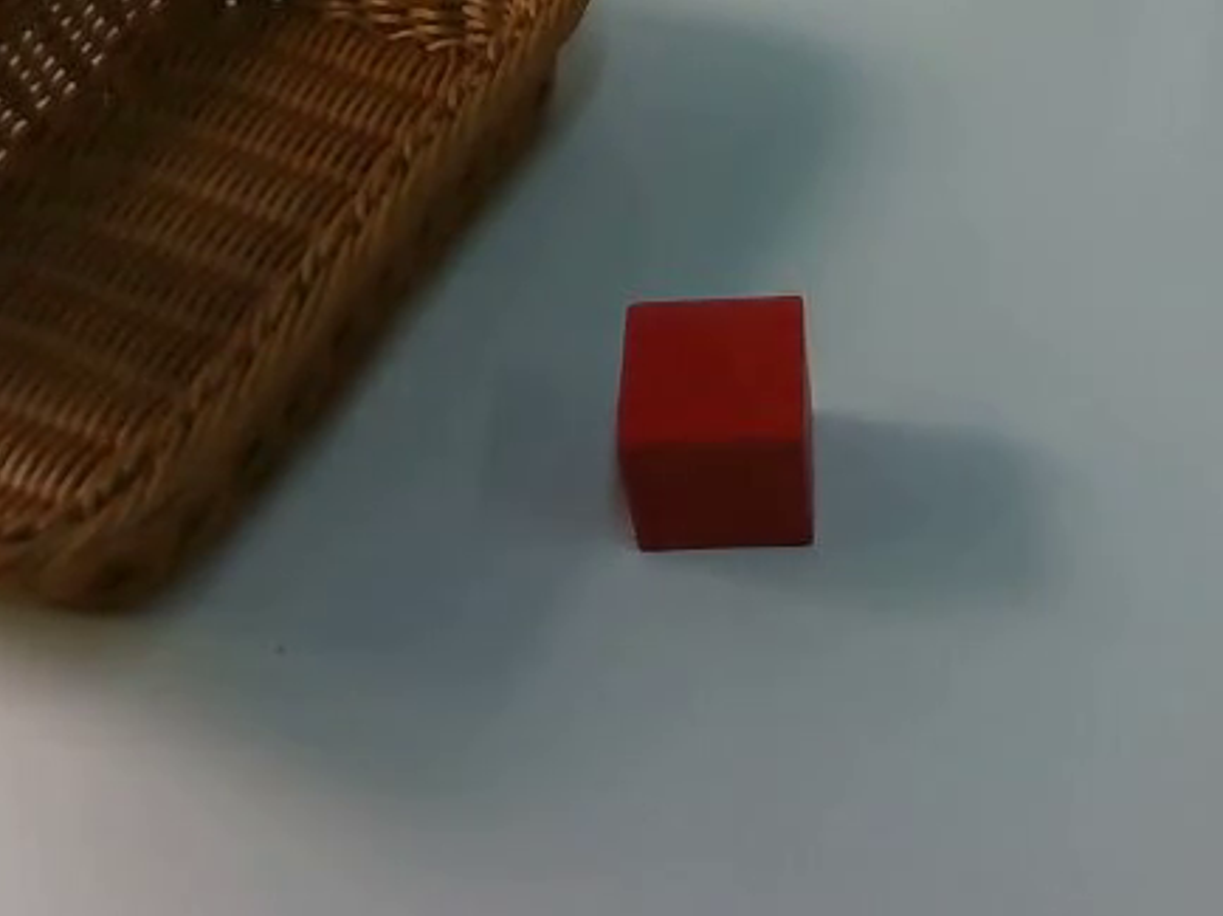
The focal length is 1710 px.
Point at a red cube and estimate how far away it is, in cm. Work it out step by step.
Location: (717, 463)
Edge pixels: (714, 302), (714, 548)
Size in the image = 548 - 302 = 246 px
True size ~ 6.8 cm
Depth = focal length * true size / size in the image = 1710 * 6.8 / 246 = 47.3 cm
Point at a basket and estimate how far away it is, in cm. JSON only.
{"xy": [204, 116], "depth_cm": 60.9}
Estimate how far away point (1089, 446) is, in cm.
48.8
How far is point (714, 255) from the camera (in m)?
0.553
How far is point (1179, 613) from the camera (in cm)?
45.0
